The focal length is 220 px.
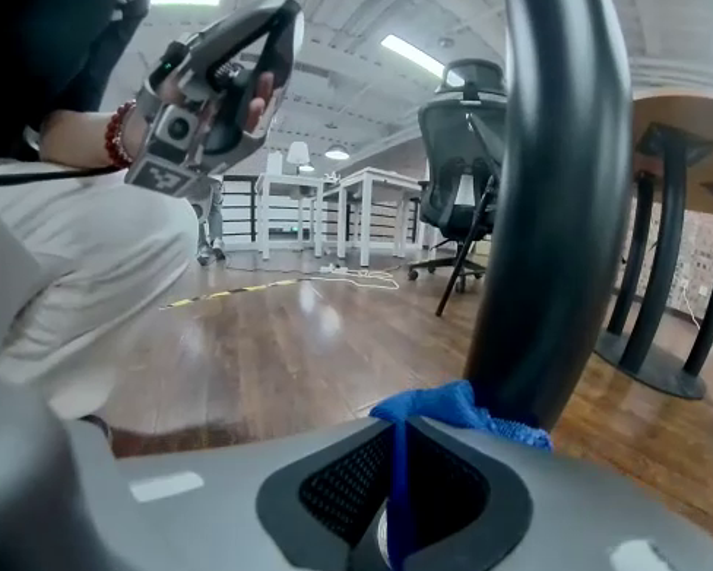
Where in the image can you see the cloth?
(450,412)

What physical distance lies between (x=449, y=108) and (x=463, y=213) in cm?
51.8

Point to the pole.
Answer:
(560,186)

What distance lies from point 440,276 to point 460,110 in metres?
1.019

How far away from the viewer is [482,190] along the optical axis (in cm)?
94.4

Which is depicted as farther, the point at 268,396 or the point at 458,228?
the point at 458,228

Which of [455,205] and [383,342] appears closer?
[383,342]

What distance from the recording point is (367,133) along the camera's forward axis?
5180mm

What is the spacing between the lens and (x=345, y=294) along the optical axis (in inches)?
39.00

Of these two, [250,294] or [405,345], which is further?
[250,294]

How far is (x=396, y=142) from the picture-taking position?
457.9 cm

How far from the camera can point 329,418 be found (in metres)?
0.320

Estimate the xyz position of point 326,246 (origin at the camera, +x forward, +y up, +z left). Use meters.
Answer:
(3.380, 0.597, 0.458)

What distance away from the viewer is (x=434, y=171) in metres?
1.082

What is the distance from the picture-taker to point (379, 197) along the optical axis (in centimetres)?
224.4

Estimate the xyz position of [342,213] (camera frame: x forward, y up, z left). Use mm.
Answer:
(2125, 691, 144)

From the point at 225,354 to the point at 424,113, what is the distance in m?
1.255

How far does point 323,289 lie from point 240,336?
0.510 metres

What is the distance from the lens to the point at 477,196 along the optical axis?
0.952m
